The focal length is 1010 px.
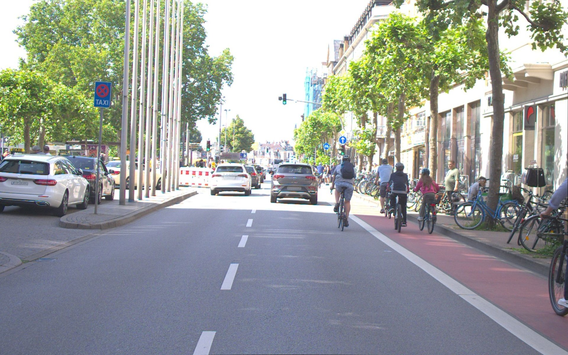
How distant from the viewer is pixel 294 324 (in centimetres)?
962

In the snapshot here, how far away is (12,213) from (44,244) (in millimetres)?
7643

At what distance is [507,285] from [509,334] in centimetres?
430

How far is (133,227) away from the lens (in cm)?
2401

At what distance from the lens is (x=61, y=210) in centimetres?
2504

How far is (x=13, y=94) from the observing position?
51.8 metres

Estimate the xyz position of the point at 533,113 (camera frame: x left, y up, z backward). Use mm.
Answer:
(-9181, 2187, -37060)

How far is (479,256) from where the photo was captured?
60.4ft

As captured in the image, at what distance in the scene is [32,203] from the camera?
80.4 feet

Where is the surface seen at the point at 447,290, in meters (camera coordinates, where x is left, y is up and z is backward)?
(-2.12, -1.48, -12.98)

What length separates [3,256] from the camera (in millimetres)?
15308

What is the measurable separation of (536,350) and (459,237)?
14.4 metres

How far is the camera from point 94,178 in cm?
3030

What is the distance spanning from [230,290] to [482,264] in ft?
20.1

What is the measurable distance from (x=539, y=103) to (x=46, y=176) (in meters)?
20.5

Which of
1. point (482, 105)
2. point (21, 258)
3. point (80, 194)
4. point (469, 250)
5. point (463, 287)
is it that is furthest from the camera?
point (482, 105)

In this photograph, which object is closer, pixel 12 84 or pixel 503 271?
pixel 503 271

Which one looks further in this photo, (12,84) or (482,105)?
(12,84)

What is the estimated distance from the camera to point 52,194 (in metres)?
24.4

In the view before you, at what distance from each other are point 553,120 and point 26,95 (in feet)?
91.5

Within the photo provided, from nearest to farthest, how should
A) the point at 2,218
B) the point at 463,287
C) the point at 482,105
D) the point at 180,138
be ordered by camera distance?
1. the point at 463,287
2. the point at 2,218
3. the point at 180,138
4. the point at 482,105

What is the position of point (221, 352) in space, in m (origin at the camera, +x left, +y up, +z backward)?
(0.50, -1.45, -8.27)

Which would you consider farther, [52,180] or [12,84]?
[12,84]
